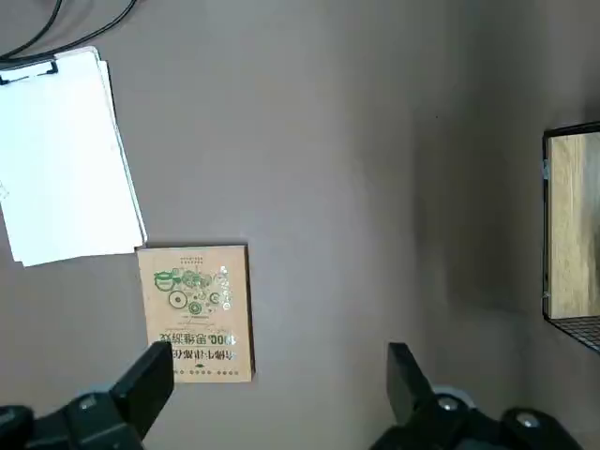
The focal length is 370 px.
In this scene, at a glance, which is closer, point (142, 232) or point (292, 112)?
point (292, 112)

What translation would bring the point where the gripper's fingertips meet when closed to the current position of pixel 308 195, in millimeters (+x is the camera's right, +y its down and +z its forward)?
(20, -105, 414)

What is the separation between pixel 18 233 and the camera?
0.60 meters

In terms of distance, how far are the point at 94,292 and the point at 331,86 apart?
1.677 feet

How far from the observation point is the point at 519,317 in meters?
0.59

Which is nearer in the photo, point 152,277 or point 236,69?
point 236,69

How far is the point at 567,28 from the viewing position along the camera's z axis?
0.52 m

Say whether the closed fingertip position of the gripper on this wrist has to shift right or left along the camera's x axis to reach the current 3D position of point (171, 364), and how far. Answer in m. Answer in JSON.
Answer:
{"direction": "left", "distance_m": 0.042}

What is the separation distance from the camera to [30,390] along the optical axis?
2.113ft

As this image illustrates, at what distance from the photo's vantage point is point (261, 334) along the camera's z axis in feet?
2.00

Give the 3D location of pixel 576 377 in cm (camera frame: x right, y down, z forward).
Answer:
(45.7, 24.5, 60.0)

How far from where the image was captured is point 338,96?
0.54 meters

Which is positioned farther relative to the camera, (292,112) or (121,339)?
(121,339)

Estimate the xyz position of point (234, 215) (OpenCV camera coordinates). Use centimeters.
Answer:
(-10.6, -2.4, 57.9)

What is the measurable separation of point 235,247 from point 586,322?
56.2 centimetres

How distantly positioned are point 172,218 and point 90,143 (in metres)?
0.17

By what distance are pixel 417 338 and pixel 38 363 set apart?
0.66m

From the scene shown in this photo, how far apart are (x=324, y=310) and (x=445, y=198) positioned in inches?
10.32

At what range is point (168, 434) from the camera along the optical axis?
0.65m

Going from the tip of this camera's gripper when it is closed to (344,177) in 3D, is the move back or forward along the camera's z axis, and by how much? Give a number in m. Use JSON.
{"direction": "forward", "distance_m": 0.407}

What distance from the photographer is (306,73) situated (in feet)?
1.77

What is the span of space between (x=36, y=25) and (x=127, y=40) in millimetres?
141

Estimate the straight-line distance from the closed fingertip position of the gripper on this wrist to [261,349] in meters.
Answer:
0.48

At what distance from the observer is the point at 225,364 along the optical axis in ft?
1.98

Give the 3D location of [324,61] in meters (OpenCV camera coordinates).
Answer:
(0.034, -0.250, 0.537)
